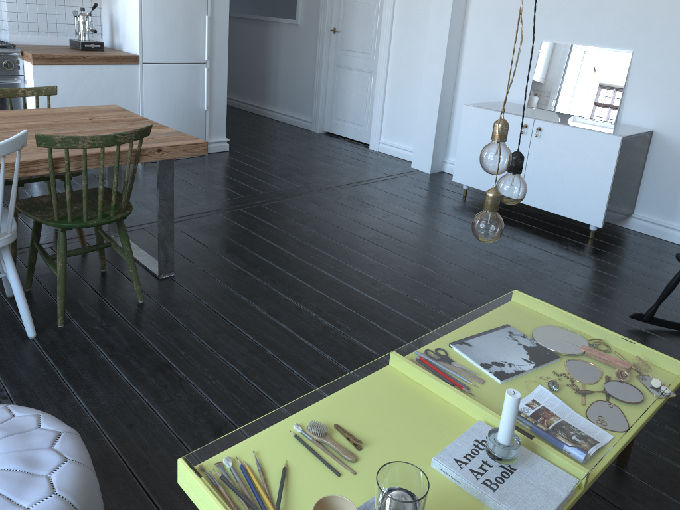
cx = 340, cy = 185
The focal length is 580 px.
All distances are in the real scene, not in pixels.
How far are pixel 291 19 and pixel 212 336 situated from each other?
15.9 feet

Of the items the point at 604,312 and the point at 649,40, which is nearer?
the point at 604,312

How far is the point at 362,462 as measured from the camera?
9228 millimetres

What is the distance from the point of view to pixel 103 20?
4.97m

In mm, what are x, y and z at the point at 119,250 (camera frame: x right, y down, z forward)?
(-1010, 297, 2682)

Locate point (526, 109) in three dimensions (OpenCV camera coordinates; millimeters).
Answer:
(2023, -826, 6350)

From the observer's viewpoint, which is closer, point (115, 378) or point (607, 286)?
point (115, 378)

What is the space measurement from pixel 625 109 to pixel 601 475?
296cm

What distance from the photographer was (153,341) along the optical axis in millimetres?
2385

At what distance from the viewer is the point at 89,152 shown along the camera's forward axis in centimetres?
237

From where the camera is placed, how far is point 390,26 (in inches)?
220

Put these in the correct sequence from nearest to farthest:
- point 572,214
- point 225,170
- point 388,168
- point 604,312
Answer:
point 604,312 → point 572,214 → point 225,170 → point 388,168

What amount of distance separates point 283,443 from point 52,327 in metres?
7.32

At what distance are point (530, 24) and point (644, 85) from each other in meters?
1.00

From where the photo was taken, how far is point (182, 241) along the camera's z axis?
3380mm

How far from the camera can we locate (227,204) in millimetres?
4022

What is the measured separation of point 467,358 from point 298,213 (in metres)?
5.97

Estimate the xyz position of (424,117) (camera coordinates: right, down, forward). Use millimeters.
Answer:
(750, -602, 5224)

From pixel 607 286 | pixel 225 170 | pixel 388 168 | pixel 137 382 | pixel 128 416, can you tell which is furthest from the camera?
pixel 388 168

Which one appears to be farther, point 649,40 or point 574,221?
point 574,221

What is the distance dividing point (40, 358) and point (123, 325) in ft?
1.15

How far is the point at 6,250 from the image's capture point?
2250mm

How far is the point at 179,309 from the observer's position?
104 inches
